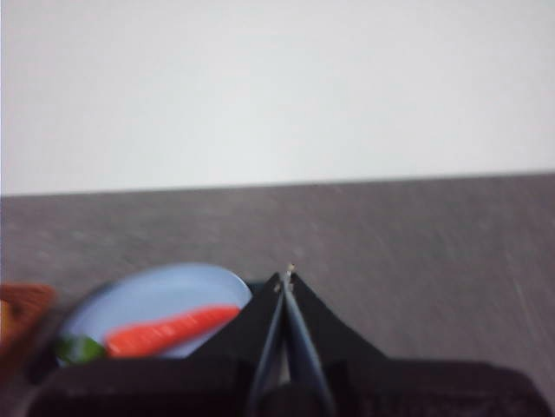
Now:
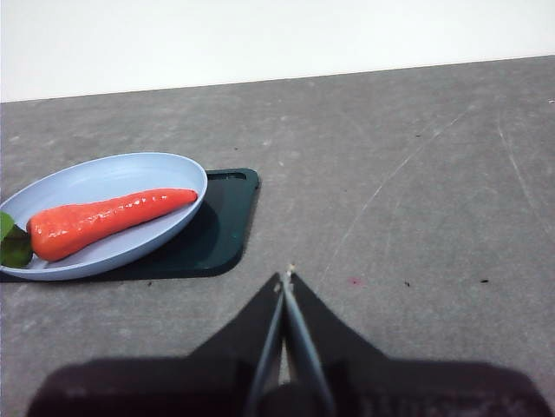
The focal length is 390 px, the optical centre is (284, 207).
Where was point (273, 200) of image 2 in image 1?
hidden
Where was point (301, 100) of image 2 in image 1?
[330, 208]
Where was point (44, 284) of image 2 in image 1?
hidden
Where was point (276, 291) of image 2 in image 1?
on the gripper
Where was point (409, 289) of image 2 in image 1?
out of view
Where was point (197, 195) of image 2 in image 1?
hidden
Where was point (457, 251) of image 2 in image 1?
hidden
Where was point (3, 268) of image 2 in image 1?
hidden
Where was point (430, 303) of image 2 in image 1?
out of view
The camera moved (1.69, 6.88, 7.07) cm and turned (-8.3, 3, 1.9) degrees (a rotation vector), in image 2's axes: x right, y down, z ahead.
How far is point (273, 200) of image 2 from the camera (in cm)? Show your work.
In image 1: hidden, so can't triangulate
Depth by eye: about 39.1 cm
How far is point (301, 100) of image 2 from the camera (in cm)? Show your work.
In image 1: (330, 208)
Lens distortion: small
Without the rotation = (330, 208) rotated by (8.3, -3, -1.9) degrees = (309, 150)
Parallax in y = 150 - 100 = 50 px
Pixels from centre = 150 - 207 = -57 px
Depth = (focal length * move down - pixels from centre * move ahead) / parallax = (390 * 6.88 - (-57) * 7.07) / 50 = (2683.2 - (-402.99)) / 50 = 3086.19 / 50 = 61.7 cm
